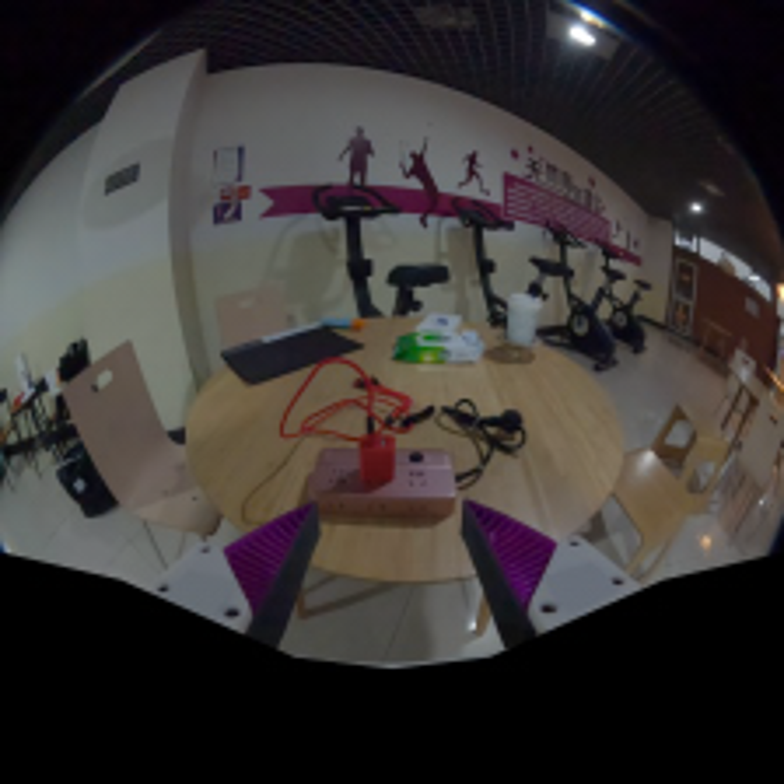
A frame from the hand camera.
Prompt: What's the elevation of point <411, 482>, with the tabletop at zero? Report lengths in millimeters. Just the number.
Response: 30

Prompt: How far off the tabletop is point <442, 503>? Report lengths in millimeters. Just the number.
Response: 20

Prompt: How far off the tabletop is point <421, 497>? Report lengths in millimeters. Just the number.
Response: 29

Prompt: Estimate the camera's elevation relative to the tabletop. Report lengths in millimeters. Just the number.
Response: 278

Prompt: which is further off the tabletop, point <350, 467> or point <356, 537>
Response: point <350, 467>

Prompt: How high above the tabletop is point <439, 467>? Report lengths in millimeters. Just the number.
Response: 30

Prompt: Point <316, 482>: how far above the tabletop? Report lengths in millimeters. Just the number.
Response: 29

